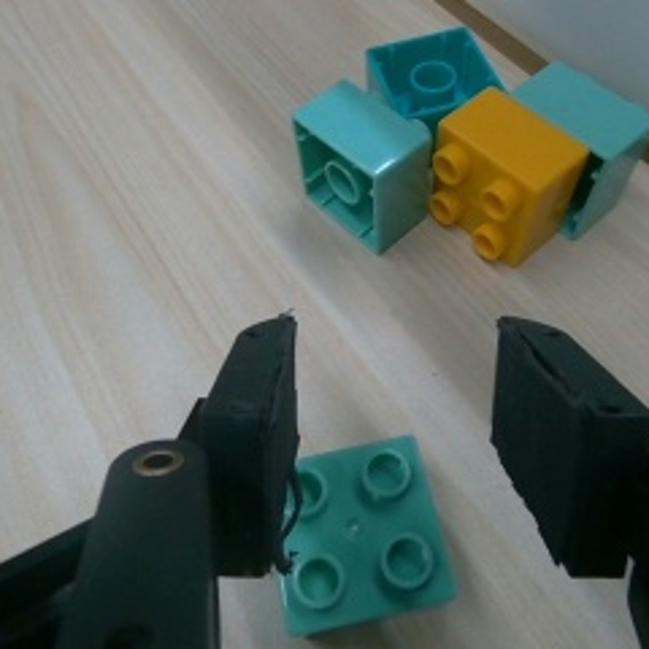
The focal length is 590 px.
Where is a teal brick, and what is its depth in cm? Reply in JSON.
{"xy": [363, 147], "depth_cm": 14.1}
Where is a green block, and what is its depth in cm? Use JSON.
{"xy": [371, 571], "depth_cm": 10.7}
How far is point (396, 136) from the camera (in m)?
0.142
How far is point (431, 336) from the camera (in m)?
0.150
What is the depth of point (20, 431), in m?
0.146
